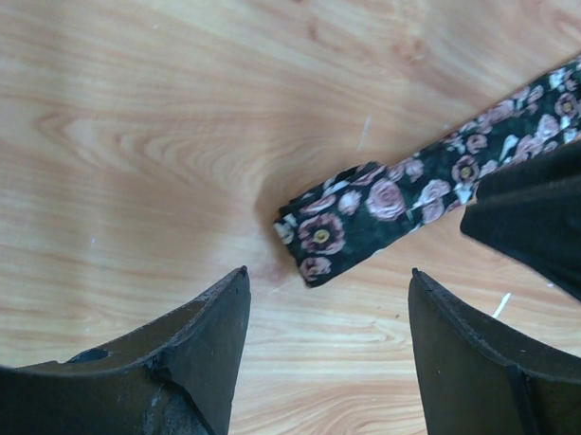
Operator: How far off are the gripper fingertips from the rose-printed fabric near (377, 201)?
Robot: 7.5 cm
